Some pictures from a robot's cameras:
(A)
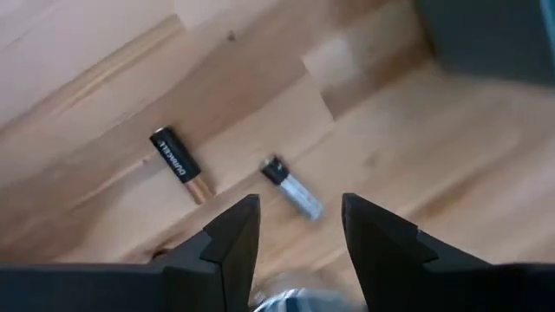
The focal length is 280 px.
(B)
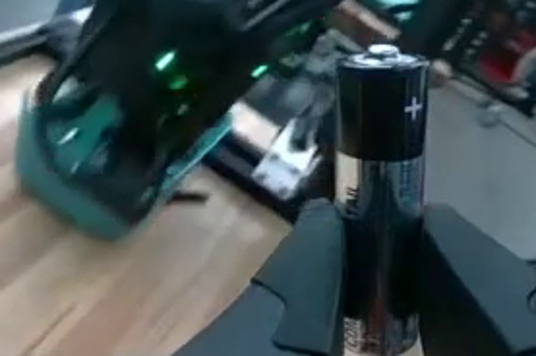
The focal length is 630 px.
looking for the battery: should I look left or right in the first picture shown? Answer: left
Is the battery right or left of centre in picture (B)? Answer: right
